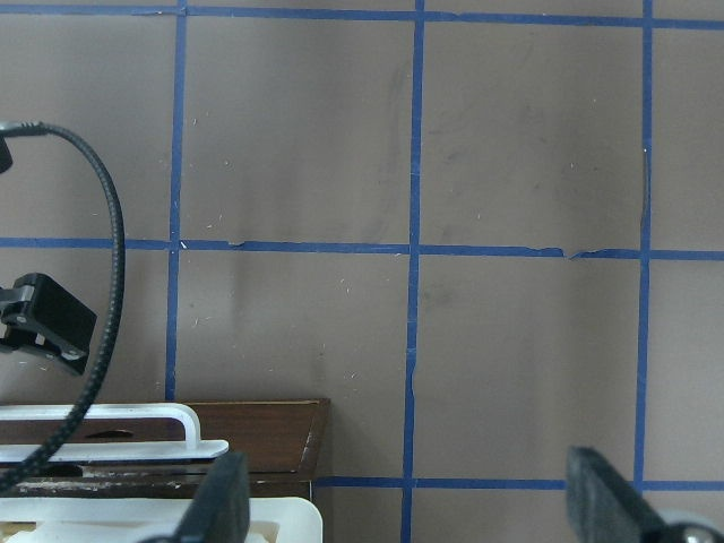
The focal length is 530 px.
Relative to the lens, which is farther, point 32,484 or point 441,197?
point 441,197

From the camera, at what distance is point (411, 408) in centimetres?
53.8

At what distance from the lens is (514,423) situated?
54.0 cm

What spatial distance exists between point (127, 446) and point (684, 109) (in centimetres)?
61.2

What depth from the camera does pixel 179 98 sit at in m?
0.53

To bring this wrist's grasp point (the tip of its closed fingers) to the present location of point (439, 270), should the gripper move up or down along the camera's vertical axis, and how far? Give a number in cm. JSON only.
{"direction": "up", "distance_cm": 6.0}

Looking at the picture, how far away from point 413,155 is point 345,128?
0.07m

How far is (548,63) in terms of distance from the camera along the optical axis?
53.8 cm

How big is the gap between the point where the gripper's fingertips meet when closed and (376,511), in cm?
42.1

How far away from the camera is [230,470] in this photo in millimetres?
133

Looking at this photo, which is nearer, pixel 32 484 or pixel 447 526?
pixel 32 484

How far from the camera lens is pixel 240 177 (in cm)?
53.5

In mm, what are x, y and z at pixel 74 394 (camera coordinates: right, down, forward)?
(-295, 123, 534)

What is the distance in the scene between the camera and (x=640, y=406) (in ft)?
1.77

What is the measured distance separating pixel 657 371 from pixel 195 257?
1.606 feet

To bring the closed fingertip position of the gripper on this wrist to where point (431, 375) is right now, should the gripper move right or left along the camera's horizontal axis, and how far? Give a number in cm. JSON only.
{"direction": "right", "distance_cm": 5.8}

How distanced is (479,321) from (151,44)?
0.44 metres

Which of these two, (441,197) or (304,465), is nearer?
(304,465)

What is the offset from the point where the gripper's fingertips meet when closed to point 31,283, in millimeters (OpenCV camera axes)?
(-212, -52, 154)

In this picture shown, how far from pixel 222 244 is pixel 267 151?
4.18 inches

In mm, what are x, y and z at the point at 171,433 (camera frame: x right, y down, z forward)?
(-163, 137, 446)

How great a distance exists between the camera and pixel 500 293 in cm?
53.9

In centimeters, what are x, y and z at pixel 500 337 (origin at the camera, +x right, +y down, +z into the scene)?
(14.1, 6.6, 53.9)

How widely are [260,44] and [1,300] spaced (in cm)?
35.4

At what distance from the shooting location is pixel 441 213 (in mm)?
538
